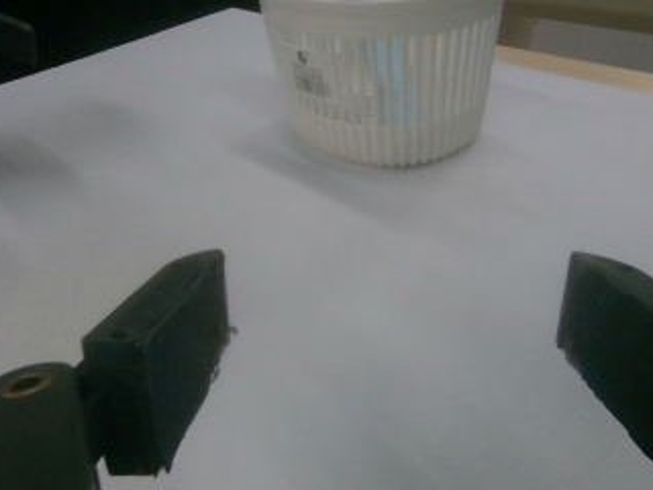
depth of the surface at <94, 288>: 9.4 inches
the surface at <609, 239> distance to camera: 8.7 inches
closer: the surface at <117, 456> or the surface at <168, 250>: The surface at <117, 456>
